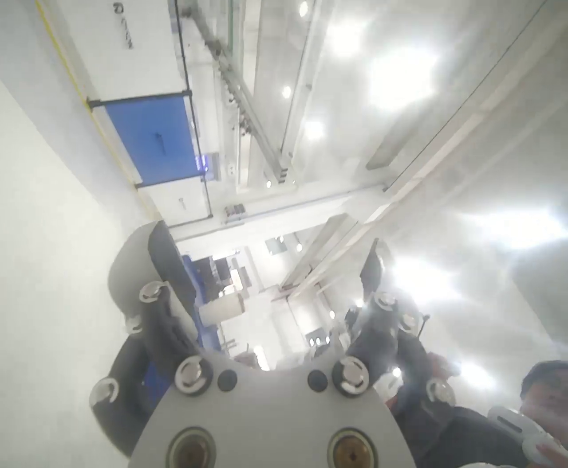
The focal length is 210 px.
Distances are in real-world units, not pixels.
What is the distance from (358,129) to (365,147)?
556 mm

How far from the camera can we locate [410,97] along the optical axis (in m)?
4.91

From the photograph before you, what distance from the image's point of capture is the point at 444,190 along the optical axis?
6069 mm

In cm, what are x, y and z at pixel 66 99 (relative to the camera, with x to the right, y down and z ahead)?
(-202.9, -130.6, 186.3)

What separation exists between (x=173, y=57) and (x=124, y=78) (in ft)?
2.02

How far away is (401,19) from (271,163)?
4.06 m

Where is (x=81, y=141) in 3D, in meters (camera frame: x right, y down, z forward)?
(-1.979, -0.942, 2.025)

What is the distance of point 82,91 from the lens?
2.21 metres

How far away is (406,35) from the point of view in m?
4.13

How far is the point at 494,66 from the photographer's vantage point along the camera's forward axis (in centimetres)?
350.8

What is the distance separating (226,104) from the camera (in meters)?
7.87

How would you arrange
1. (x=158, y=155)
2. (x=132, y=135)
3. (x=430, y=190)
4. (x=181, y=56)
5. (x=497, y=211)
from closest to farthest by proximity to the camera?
(x=181, y=56), (x=132, y=135), (x=158, y=155), (x=497, y=211), (x=430, y=190)

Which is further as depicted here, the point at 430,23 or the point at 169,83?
the point at 430,23

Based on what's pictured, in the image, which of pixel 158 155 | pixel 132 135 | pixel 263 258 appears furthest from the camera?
pixel 263 258

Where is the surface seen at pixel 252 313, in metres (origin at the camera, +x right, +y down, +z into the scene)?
(-1.070, 3.567, 9.464)

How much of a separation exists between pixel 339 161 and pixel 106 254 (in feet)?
23.33

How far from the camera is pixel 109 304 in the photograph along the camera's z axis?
44.1cm

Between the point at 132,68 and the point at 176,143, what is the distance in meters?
1.05

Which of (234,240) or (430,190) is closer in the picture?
(234,240)

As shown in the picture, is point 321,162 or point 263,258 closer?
point 321,162

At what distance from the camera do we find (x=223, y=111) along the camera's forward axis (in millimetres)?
7988

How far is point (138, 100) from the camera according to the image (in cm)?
251.9

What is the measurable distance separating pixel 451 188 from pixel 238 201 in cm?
606.7
